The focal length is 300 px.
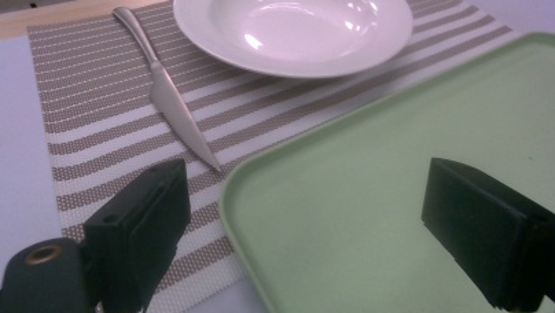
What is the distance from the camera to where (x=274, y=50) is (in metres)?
0.266

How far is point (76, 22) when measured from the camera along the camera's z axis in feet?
0.934

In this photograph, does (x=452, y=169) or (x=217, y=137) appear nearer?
(x=452, y=169)

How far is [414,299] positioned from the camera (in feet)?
0.497

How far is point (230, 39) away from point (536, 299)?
0.253 m

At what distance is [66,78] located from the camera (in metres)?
0.237

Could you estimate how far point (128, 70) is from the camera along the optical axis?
0.248 meters

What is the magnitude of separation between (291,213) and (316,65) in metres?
0.113

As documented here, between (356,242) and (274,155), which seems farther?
(274,155)

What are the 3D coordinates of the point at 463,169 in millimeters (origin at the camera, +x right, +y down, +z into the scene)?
(53, 4, 85)

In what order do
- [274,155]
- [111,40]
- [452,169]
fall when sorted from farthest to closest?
[111,40] → [274,155] → [452,169]

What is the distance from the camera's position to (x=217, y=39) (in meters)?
0.234

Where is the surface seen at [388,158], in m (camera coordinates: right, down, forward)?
(0.076, 0.001, 0.204)

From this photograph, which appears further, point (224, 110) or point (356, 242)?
point (224, 110)

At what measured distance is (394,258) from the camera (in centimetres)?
16.4

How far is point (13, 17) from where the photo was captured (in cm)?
28.6

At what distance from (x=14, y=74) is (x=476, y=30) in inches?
17.20

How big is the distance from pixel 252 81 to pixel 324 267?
0.158 m

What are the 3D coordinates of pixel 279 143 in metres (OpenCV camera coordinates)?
(0.001, -0.009, 0.211)

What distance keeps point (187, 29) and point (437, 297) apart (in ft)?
0.795

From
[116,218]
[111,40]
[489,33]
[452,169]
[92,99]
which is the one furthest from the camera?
[489,33]

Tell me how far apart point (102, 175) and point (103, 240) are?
144 mm

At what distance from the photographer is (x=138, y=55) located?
0.260 m
